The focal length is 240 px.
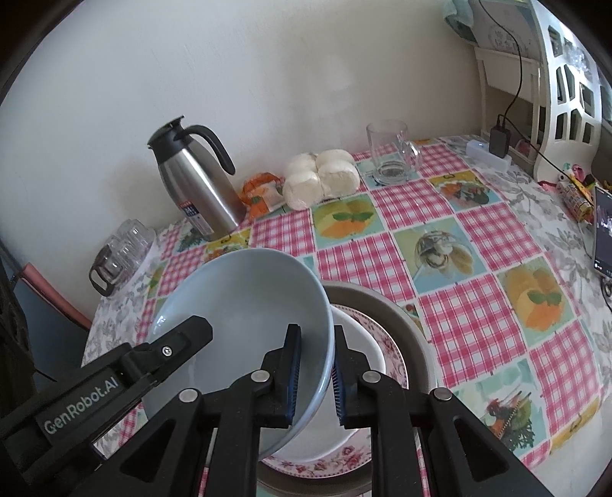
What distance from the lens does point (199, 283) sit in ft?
0.47

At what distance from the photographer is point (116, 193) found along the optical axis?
0.55m

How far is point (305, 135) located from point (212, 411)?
61.3 cm

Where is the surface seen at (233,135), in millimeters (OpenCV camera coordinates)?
(-195, -344, 507)

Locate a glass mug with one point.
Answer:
(390, 157)

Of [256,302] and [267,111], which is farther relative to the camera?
[267,111]

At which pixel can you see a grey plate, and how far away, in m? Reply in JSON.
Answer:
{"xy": [402, 317], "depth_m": 0.215}

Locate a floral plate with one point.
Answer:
[386,352]

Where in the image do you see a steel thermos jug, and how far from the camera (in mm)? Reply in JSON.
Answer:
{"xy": [199, 184], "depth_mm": 405}

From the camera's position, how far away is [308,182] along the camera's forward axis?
0.41 metres

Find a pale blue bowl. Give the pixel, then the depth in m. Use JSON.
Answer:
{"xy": [245, 302], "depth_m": 0.146}

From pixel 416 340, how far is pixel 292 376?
0.16 m

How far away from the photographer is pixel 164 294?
441mm

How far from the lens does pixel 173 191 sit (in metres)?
0.40

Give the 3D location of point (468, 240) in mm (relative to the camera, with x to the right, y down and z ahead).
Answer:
(243, -45, 301)

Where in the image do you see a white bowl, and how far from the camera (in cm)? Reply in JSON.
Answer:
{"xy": [369, 342], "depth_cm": 14.4}

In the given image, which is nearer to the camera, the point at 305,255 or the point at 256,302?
the point at 256,302

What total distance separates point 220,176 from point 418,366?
47.7cm

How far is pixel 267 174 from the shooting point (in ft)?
1.73

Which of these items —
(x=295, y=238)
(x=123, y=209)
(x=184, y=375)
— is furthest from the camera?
(x=123, y=209)

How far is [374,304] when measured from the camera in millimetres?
236

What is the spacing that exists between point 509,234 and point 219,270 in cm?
40.8

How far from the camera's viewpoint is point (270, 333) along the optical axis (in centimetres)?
13.3
